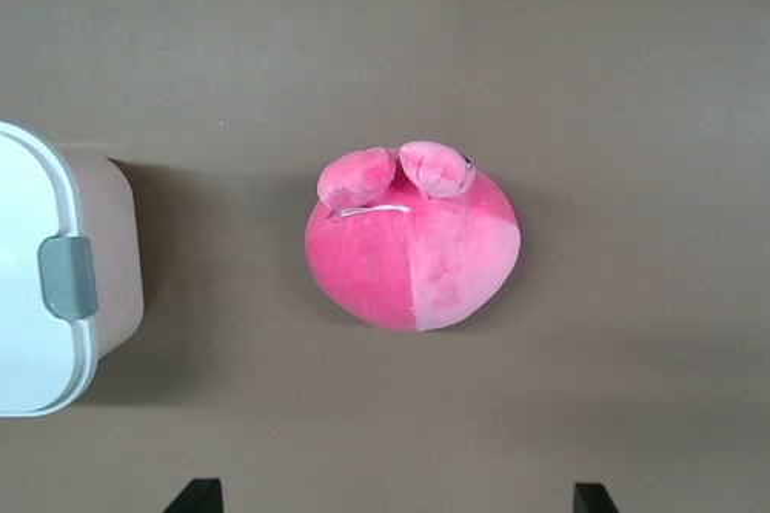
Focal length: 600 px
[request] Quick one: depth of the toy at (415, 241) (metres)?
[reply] 0.461
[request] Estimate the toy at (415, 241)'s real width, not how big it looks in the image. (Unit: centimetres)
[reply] 18.7
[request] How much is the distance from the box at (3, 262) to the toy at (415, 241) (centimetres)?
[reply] 31.2
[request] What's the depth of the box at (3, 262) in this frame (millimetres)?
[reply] 448
